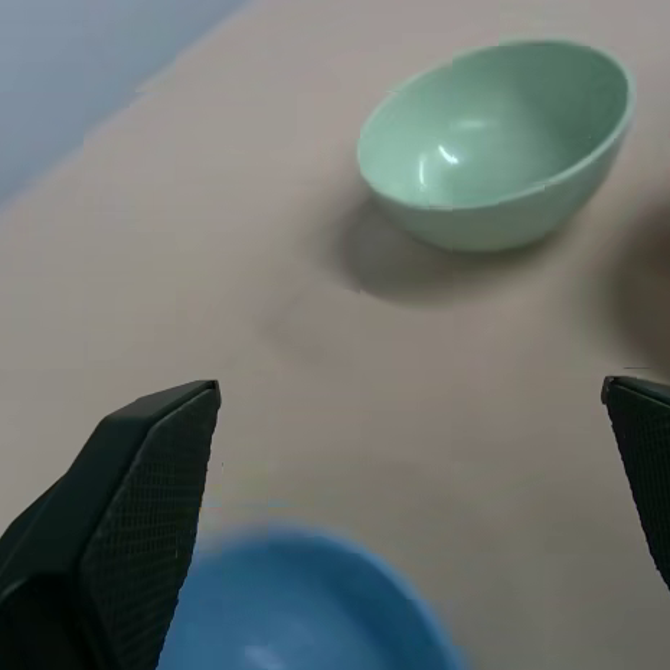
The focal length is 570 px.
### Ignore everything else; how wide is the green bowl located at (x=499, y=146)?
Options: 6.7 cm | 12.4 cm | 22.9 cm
12.4 cm

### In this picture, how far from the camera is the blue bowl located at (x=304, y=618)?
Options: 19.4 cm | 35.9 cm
19.4 cm

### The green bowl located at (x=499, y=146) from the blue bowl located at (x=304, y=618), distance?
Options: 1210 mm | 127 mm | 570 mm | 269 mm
269 mm

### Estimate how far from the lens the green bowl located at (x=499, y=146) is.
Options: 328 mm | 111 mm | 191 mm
328 mm

